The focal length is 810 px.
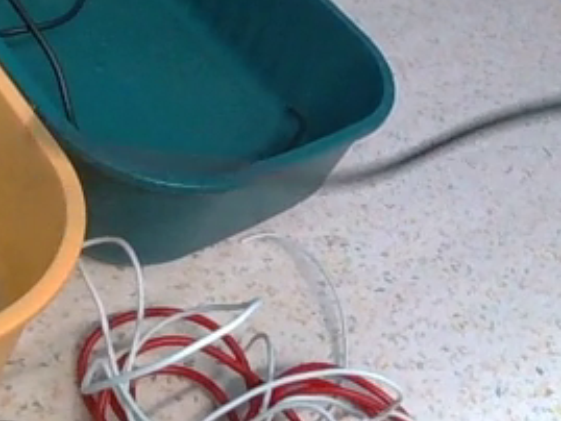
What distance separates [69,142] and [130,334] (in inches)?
3.12

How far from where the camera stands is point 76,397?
283 millimetres

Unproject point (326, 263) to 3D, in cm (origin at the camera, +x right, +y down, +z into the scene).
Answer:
(2.1, 2.3, 36.1)

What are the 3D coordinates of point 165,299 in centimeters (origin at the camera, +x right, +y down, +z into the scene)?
(-4.3, 3.3, 32.0)

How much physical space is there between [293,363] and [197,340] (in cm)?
5.1

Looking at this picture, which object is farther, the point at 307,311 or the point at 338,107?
the point at 338,107

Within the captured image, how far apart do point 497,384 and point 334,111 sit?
0.466 feet

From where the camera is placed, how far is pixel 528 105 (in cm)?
51.5

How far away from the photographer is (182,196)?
0.28 meters

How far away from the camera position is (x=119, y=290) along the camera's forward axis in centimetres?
31.6

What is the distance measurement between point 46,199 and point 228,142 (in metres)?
0.14

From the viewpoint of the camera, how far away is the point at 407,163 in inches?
16.88

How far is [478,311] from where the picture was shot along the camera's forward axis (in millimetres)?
374

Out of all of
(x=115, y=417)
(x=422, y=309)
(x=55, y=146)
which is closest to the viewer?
(x=55, y=146)

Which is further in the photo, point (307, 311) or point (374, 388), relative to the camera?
point (307, 311)

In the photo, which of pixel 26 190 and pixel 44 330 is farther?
pixel 44 330

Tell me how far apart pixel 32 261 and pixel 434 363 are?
0.17 metres

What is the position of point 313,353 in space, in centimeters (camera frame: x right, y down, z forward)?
(1.4, 5.5, 32.8)

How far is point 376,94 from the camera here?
35.3cm

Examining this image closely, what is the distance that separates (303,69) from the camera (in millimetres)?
395

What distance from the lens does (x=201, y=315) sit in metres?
0.31

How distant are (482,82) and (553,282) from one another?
16.0cm

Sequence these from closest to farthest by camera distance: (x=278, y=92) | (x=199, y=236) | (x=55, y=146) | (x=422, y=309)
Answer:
(x=55, y=146) < (x=199, y=236) < (x=422, y=309) < (x=278, y=92)
